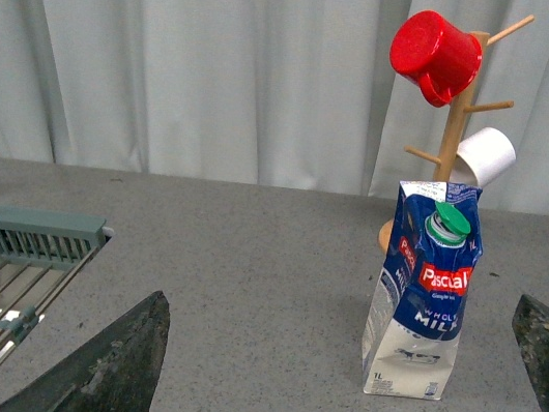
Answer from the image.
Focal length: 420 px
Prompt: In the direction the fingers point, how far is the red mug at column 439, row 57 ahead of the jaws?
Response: About 35.4cm.

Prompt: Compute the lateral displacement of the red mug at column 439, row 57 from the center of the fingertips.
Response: Right 12.7cm.

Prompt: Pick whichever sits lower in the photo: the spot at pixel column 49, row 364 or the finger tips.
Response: The spot at pixel column 49, row 364.

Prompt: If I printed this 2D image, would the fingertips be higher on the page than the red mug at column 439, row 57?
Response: No.

